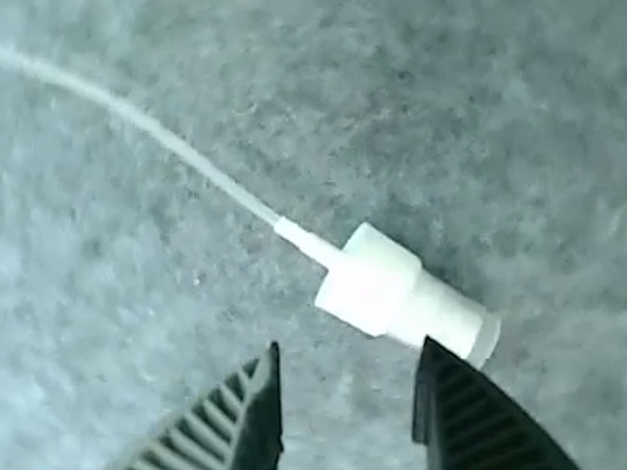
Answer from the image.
What's the depth to the long thin tube at (398, 296) in cm? No need to be exact. Answer: 16 centimetres
Using depth, how far is the long thin tube at (398, 296) from the spot at (538, 215) in cm? No need to be exact. Answer: 4 centimetres
Which is at a greater distance from the camera, the spot at (500, 466) or the spot at (599, 307)? Answer: the spot at (599, 307)
i need the depth for the spot at (538, 215)
[cm] No need to be exact. Answer: 17 centimetres
For this image, determine the depth of the spot at (149, 90). [cm] No need to be exact. Answer: 17 centimetres
What's the camera's distance to the spot at (538, 133) in cm? No need to be exact. Answer: 16 centimetres
Tell me the distance between the spot at (538, 133) and the spot at (149, 90). [cm] No need to be exact. Answer: 9 centimetres
Distance from camera to the spot at (210, 303): does it exceed 9.8 centimetres? Answer: yes
